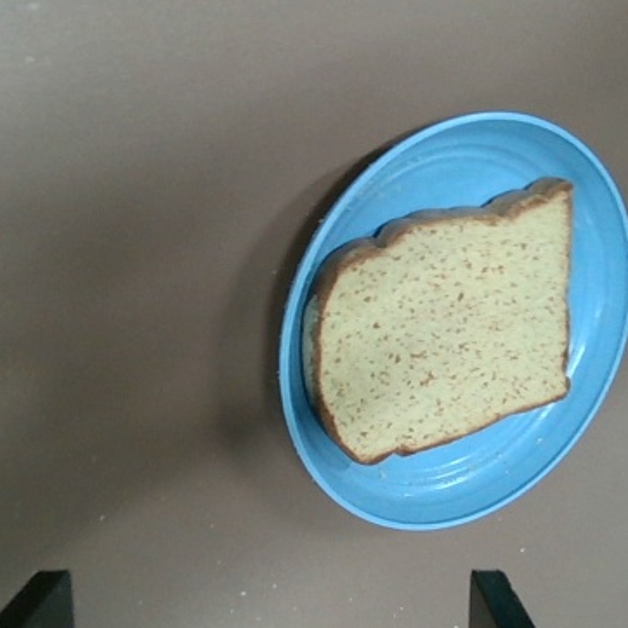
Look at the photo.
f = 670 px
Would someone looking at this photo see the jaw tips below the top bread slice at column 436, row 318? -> yes
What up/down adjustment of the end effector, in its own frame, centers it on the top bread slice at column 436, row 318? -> up: 2.2 in
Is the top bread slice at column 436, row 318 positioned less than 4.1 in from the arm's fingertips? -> no
